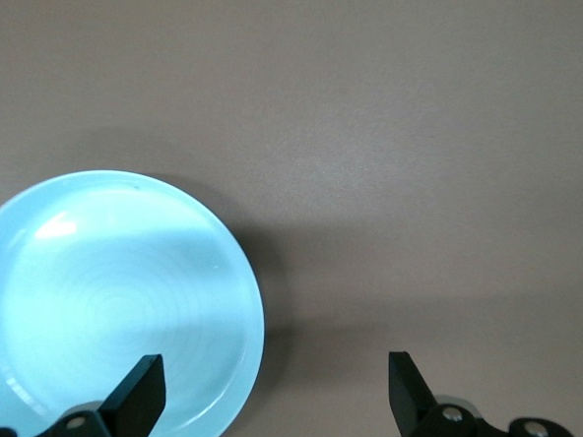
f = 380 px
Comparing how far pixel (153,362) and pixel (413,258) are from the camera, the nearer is pixel (153,362).
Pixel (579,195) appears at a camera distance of 9.3 inches.
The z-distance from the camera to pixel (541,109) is 9.3 inches.
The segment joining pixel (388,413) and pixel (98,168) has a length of 9.6 inches.
